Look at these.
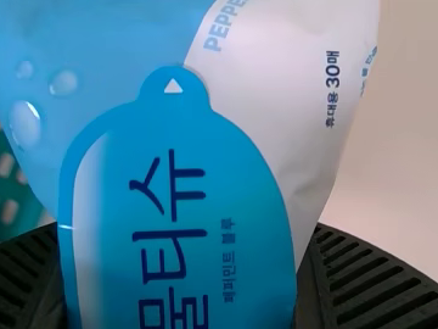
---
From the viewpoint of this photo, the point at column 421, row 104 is 33.7 cm away.
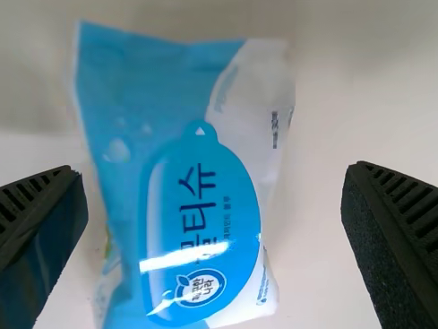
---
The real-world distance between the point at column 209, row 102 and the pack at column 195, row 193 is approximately 3.1 cm.
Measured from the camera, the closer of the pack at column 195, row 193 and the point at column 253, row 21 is the pack at column 195, row 193.
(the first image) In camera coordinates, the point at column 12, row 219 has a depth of 41.4 cm.
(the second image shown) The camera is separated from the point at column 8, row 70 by 14.2 cm.
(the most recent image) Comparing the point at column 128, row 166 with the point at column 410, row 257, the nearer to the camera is the point at column 410, row 257.
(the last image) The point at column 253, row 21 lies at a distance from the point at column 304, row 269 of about 15.1 cm.
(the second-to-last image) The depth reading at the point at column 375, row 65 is 33.2 cm.
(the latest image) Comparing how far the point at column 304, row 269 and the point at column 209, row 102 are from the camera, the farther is the point at column 304, row 269.
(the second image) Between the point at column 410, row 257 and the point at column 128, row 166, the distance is 8.3 cm.
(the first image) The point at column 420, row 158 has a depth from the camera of 33.4 cm.
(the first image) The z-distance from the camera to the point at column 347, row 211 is 32.1 cm.
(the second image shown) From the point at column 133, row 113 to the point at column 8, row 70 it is 6.8 cm.
